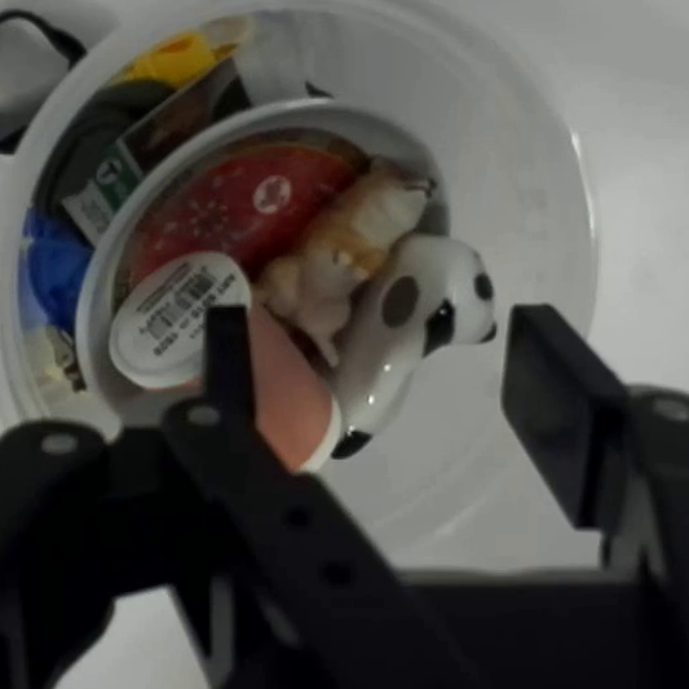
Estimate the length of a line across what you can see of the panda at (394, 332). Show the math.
Actual span ~ 3.9 cm
Edge pixels: (332, 387), (481, 257)
Apparent span = sqrt((481 - 332)**2 + (387 - 257)**2) = 198 px
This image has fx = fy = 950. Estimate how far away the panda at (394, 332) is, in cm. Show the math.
Depth = focal length * actual span / apparent span = 950 * 3.9 / 198 = 18.7 cm
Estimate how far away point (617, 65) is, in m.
0.26
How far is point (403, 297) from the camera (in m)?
0.18
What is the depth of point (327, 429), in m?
0.18
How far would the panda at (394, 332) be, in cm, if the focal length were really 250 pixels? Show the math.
Depth = focal length * actual span / apparent span = 250 * 3.9 / 198 = 4.9 cm
